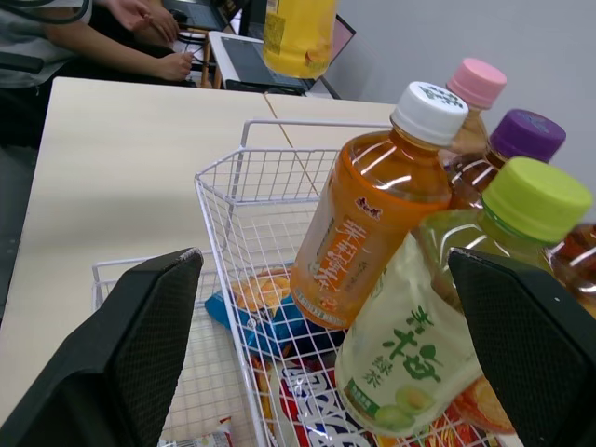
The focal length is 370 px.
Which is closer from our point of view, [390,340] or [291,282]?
[390,340]

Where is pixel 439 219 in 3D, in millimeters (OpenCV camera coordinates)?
(66, -3, 168)

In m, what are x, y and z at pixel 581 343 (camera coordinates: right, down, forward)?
(0.048, 0.020, 0.060)

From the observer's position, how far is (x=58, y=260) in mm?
400

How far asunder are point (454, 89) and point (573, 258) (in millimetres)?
136

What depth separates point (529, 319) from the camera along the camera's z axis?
0.230ft

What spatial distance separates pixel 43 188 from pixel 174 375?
49.1 centimetres

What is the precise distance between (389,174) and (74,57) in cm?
116.4

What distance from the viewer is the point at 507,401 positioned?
77mm

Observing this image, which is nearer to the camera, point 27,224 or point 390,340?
point 390,340

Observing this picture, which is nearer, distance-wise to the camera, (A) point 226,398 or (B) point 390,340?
(B) point 390,340

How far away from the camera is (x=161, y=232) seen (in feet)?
1.515

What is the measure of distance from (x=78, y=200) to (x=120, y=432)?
18.88 inches

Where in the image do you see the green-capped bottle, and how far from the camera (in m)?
[430, 326], 0.154 m

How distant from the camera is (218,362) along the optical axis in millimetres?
365

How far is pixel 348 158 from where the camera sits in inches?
7.74

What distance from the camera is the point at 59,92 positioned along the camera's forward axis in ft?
2.056

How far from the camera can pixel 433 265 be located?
0.497 ft
